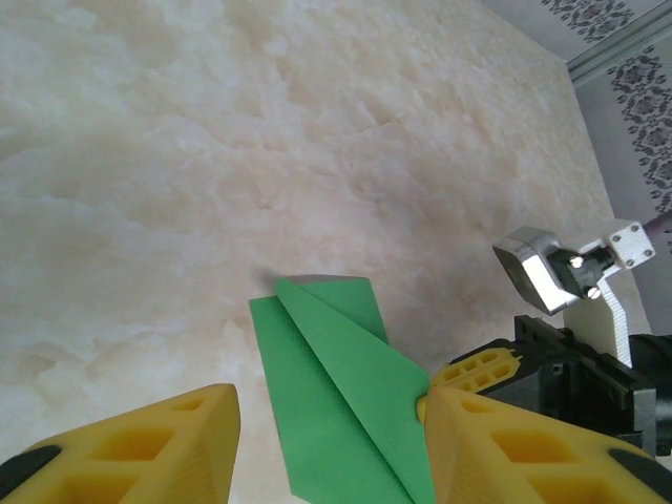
how much distance between gripper fingers and the paper at column 343, row 389
15.5 centimeters
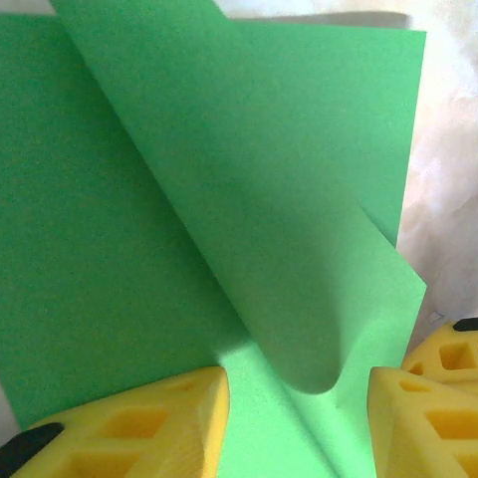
how much distance between gripper fingers and the green paper at column 361, row 279
3.1 centimeters
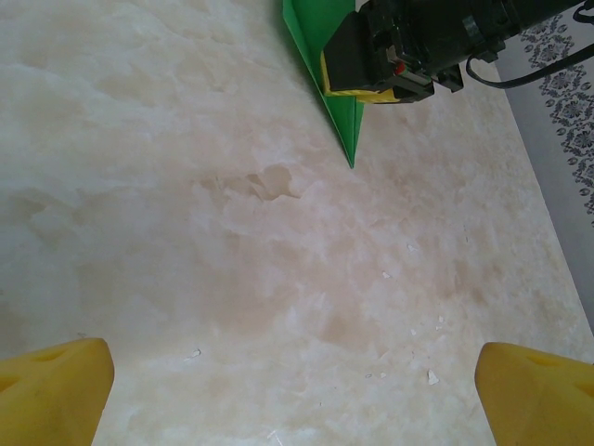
how much distance between gripper fingers and the green paper at column 312, row 20
31.2 centimeters
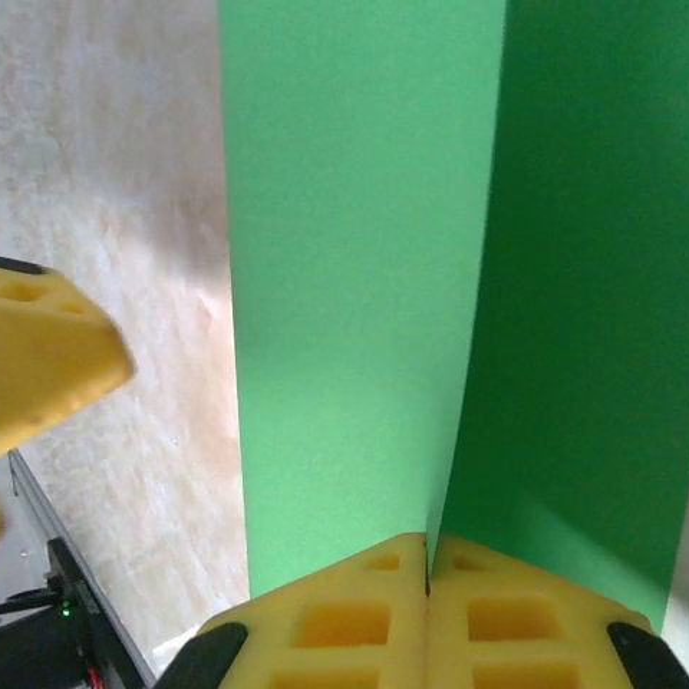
how much distance between gripper fingers and the green paper at column 632, row 99
7.8 centimeters
